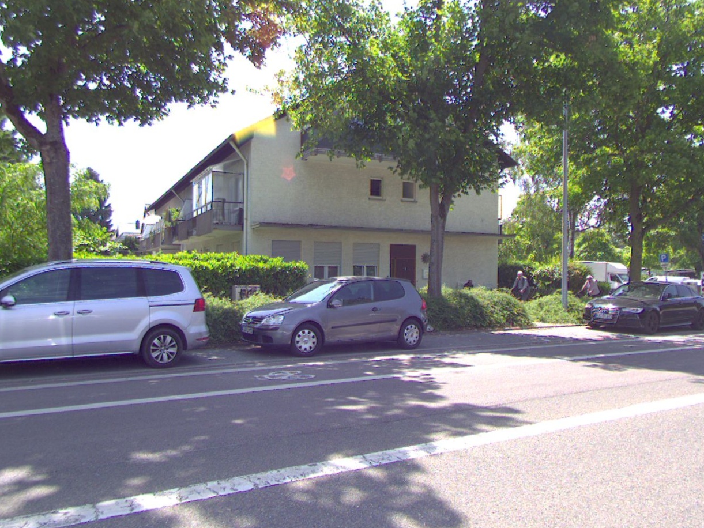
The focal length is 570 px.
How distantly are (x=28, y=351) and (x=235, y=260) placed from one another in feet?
30.2

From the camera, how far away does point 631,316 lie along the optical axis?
55.5ft

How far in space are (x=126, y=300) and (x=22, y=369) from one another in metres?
1.82

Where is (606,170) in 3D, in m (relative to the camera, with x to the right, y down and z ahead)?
(9.17, -3.25, 21.53)

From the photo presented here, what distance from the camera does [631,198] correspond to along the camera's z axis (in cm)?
2236

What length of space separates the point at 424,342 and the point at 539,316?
8.00m

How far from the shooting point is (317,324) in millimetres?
10905

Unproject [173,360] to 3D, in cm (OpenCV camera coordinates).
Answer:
(-296, 154, 917)

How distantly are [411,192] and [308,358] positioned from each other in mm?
16513

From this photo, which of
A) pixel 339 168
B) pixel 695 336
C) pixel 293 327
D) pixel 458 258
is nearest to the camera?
pixel 293 327

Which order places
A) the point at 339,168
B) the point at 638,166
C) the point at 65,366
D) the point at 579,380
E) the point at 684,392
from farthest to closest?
the point at 339,168 → the point at 638,166 → the point at 65,366 → the point at 579,380 → the point at 684,392

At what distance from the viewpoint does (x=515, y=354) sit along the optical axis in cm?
1088

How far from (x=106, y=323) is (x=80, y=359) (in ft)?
3.59

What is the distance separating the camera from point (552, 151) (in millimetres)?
22077

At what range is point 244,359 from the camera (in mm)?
9765

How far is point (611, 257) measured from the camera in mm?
56155

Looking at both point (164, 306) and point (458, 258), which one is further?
point (458, 258)

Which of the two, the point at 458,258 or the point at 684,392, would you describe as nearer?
the point at 684,392

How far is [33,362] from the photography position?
8.76m

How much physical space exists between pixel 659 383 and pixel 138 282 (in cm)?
768

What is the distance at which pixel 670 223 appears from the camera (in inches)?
1463

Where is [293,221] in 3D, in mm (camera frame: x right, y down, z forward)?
(-2260, -1573, 21560)

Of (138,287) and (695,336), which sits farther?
(695,336)
